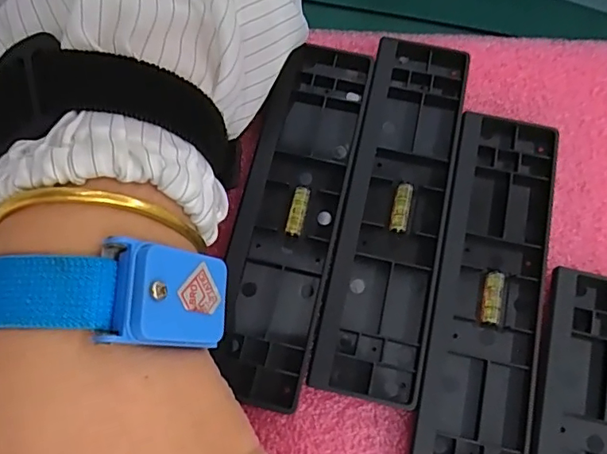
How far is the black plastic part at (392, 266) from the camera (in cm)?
21.8
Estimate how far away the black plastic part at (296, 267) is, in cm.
21.5
